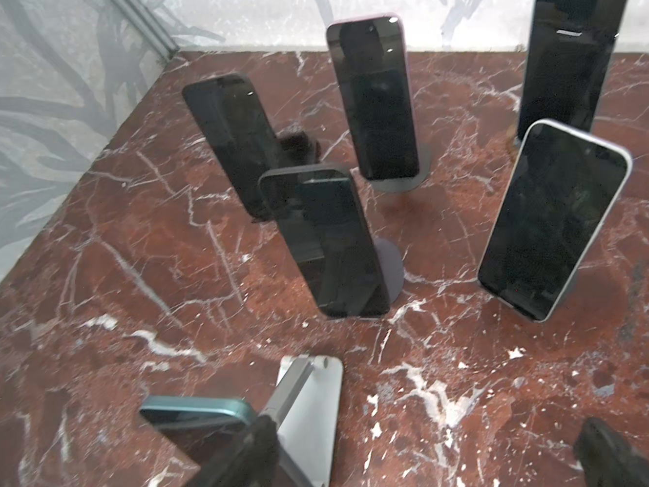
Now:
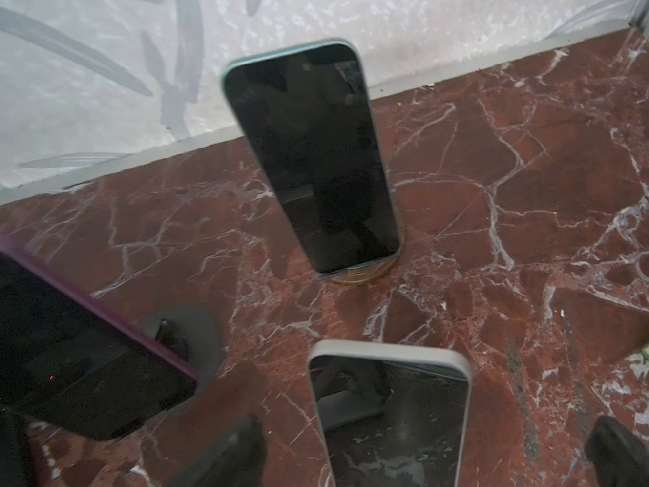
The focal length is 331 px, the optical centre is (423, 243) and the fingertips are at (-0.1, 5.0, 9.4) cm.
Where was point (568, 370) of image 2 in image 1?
out of view
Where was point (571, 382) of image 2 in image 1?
out of view
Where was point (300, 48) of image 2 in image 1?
out of view
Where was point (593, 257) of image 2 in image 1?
out of view
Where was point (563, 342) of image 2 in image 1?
out of view
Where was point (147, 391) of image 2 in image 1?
[396, 161]
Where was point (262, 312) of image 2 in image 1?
[461, 162]
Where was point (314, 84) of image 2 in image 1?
out of view
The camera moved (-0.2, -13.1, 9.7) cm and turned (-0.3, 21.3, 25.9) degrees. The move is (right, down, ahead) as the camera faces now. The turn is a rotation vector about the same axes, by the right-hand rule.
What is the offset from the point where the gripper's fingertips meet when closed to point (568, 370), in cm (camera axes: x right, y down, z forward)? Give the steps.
Match in image 1: out of view, so can't triangulate
Depth ≈ 26.9 cm
Right of the camera ≈ 11.8 cm
Down from the camera ≈ 9.7 cm
From the fingertips = (right, down, depth) − fingertips = (11.8, 9.7, 26.9) − (-0.1, 5.0, 9.4) = (11.9, 4.7, 17.5) cm
Would closing now pinch that exact spot? no
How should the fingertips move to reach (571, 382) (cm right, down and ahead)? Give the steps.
Match in image 1: out of view, so can't triangulate
Depth ≈ 26.6 cm
Right of the camera ≈ 11.9 cm
Down from the camera ≈ 10.5 cm
From the fingertips = (right, down, depth) − fingertips = (11.9, 10.5, 26.6) − (-0.1, 5.0, 9.4) = (12.0, 5.5, 17.2) cm
Would closing now pinch that exact spot? no
